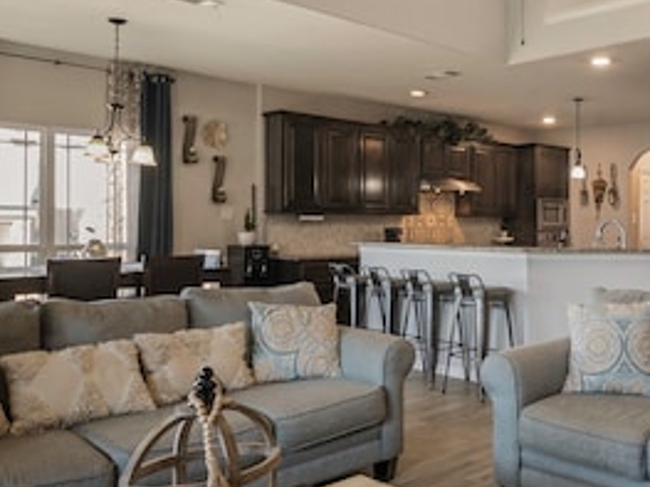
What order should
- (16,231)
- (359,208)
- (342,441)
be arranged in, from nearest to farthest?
(342,441)
(16,231)
(359,208)

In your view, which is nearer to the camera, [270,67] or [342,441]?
[342,441]

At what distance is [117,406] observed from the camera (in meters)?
3.19

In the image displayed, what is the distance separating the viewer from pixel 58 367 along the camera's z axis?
10.4 feet

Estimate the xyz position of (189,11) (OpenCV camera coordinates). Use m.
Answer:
(-0.90, -1.68, 5.25)

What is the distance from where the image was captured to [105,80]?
709cm

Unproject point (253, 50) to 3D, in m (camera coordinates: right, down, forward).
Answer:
(-0.56, -1.70, 6.28)

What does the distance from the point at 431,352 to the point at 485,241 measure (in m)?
4.58

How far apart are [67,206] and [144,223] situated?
64cm

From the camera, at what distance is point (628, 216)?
9730mm

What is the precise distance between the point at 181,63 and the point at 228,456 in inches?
231

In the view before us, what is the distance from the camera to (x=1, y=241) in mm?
6762

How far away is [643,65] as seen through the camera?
568 cm

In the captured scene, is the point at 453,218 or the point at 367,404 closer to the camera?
the point at 367,404

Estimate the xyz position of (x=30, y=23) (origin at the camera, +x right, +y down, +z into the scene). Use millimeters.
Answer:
(-2123, -1698, 5908)

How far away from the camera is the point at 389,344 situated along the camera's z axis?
11.4 ft

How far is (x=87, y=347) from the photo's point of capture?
330cm

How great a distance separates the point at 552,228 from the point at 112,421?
793 cm

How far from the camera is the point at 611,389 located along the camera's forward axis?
2965 millimetres

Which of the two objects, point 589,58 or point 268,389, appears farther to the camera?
point 589,58

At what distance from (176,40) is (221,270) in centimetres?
207

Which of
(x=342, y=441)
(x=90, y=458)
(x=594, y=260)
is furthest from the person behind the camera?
(x=594, y=260)

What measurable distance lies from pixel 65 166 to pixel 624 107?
6110mm
